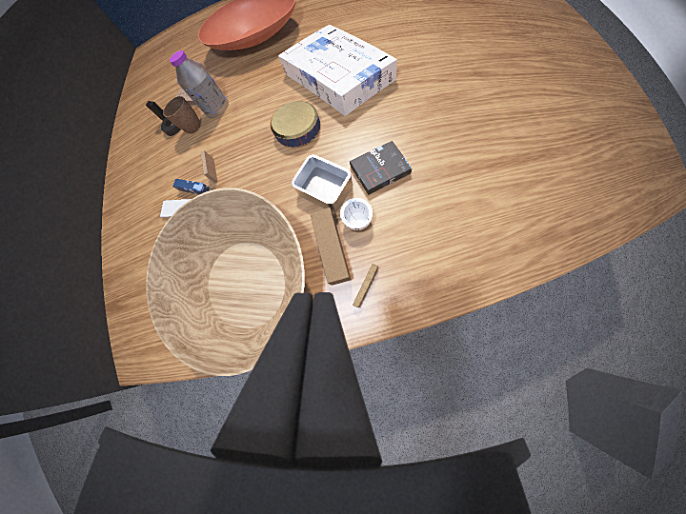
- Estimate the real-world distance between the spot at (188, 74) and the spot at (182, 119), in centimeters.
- approximately 9.6 cm
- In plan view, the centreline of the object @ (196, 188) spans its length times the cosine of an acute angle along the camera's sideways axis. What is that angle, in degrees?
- approximately 15 deg
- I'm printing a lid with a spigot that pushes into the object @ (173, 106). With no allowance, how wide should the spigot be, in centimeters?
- approximately 5.0 cm
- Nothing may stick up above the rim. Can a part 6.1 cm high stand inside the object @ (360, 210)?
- no
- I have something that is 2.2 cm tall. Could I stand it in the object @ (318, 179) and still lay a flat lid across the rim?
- yes
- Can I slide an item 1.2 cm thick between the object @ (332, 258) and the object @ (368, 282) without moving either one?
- yes
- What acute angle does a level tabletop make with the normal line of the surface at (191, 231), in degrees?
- approximately 29 deg
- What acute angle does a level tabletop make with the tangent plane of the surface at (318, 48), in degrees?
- approximately 0 deg
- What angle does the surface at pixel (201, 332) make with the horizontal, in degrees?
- approximately 61 deg
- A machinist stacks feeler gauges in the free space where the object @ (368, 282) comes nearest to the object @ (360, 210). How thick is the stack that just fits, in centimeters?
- approximately 5.1 cm
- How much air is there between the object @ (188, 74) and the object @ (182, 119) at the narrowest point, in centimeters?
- approximately 1.0 cm
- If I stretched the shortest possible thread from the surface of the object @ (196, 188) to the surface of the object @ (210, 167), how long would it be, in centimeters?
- approximately 1.2 cm
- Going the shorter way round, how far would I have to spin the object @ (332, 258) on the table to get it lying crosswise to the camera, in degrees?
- approximately 75 deg
